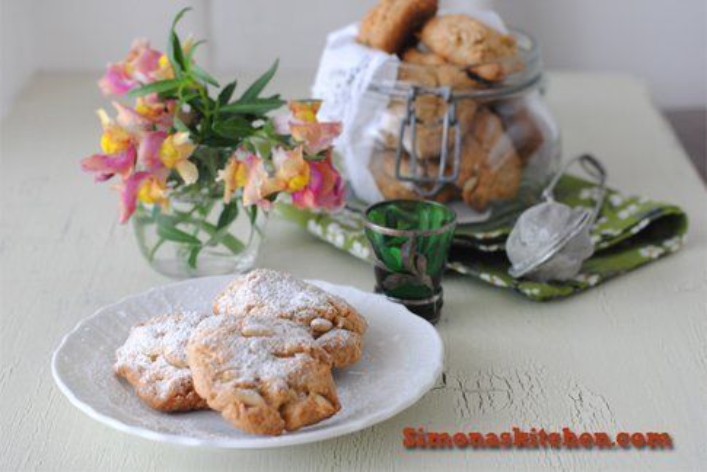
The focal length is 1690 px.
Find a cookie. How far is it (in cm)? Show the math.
Pixel: (261, 373)
Opposite edges: (190, 341), (340, 407)
Span in pixels = √((340 − 190)² + (407 − 341)²) = 164 px
Physical span ≈ 7.7 cm
Depth = focal length × physical span ÷ span in pixels = 1690 × 7.7 ÷ 164 = 79.3 cm
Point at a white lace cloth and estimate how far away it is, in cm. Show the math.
Pixel: (362, 105)
Opposite edges: (356, 195), (376, 50)
Span in pixels = √((376 − 356)² + (195 − 50)²) = 146 px
Physical span ≈ 9.1 cm
Depth = focal length × physical span ÷ span in pixels = 1690 × 9.1 ÷ 146 = 105.3 cm
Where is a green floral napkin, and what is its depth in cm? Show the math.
Pixel: (486, 246)
Opposite edges: (287, 217), (684, 235)
Span in pixels = √((684 − 287)² + (235 − 217)²) = 397 px
Physical span ≈ 24.0 cm
Depth = focal length × physical span ÷ span in pixels = 1690 × 24.0 ÷ 397 = 102.2 cm
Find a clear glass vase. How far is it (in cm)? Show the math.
Pixel: (200, 236)
Opposite edges: (136, 236), (263, 235)
Span in pixels = √((263 − 136)² + (236 − 235)²) = 127 px
Physical span ≈ 7.4 cm
Depth = focal length × physical span ÷ span in pixels = 1690 × 7.4 ÷ 127 = 98.5 cm
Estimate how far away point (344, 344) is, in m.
0.84
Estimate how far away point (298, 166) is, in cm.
92.7
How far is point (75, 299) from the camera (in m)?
0.97
